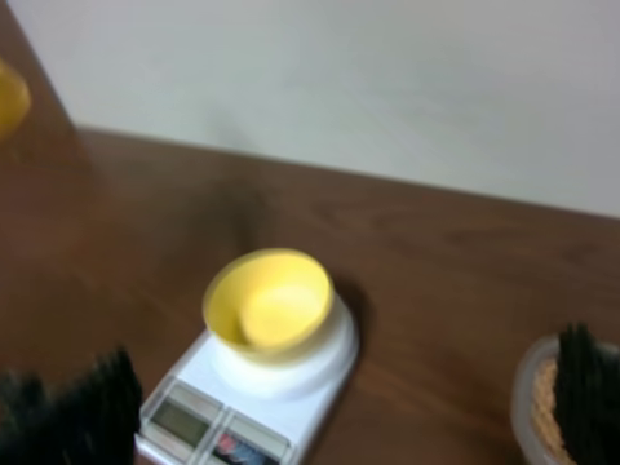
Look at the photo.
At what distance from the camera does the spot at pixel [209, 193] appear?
27.5 inches.
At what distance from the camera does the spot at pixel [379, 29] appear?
20.7 inches.
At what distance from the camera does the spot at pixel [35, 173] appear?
33.6 inches.
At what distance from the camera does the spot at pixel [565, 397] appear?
3.3 inches.
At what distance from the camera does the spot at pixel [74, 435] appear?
3.2 inches.
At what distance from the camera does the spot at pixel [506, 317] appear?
16.8 inches.
